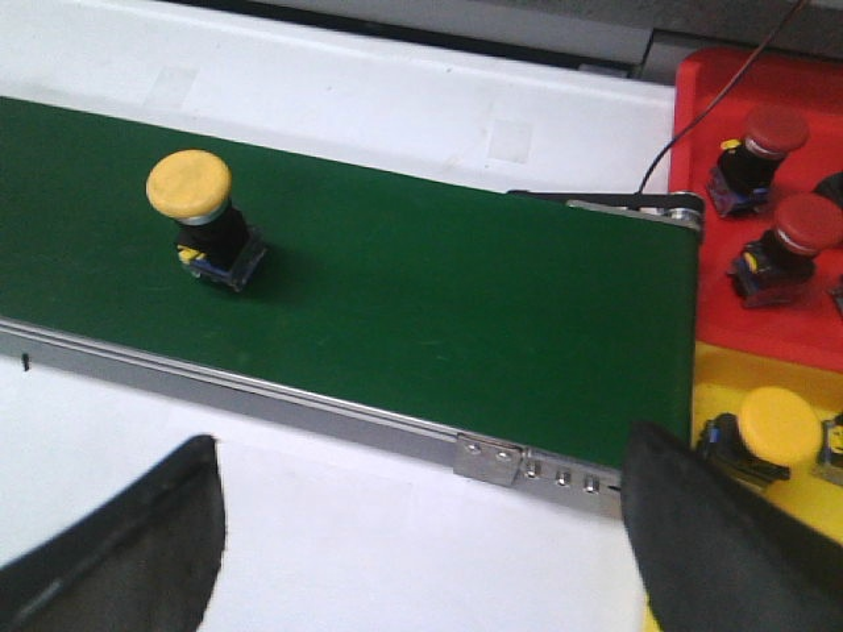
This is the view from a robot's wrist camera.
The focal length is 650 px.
Which side of the frame should the arm head for if it wants to avoid the yellow button at (780, 427): right or left? Answer in JSON.

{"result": "left"}

Turning the photo upside down by flipping it top to bottom, on which side would the yellow button at (780, 427) appear, right or left? Answer in JSON.

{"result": "right"}

After a quarter turn clockwise of the image, which of the yellow button at (780, 427) or the red button at (777, 128) lies closer to the left edge? Answer in JSON.

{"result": "the yellow button"}

